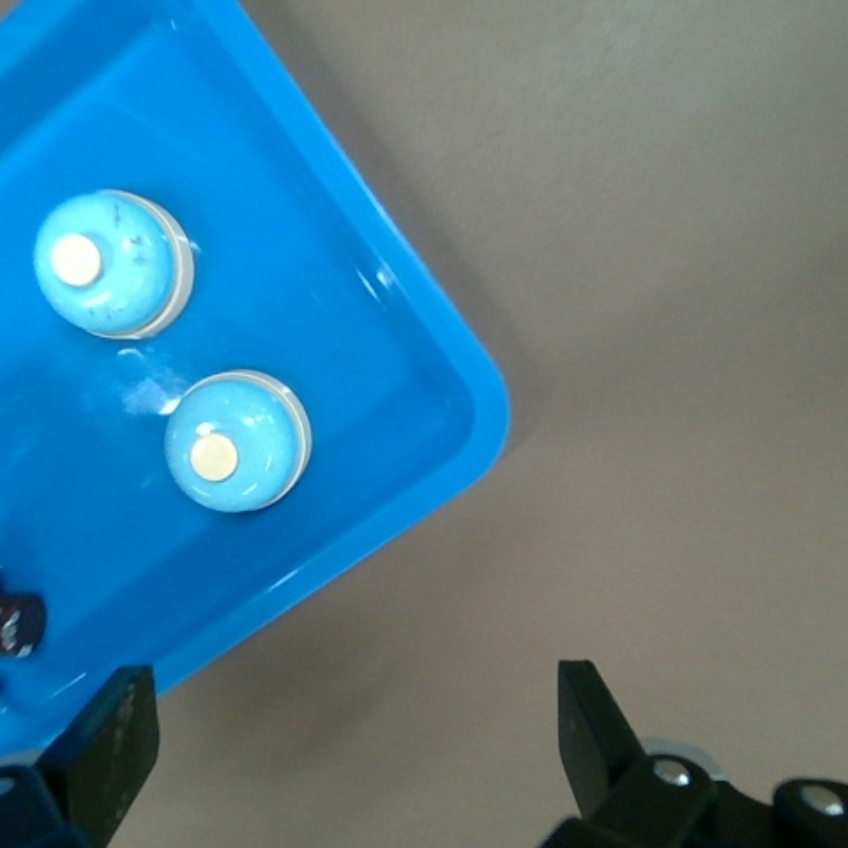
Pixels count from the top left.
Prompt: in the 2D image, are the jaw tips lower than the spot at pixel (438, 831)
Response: no

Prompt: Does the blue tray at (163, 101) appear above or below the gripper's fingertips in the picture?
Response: above

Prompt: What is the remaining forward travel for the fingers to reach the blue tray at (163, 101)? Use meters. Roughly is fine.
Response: 0.16

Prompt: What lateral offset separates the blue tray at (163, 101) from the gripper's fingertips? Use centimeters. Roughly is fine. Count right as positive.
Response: -9

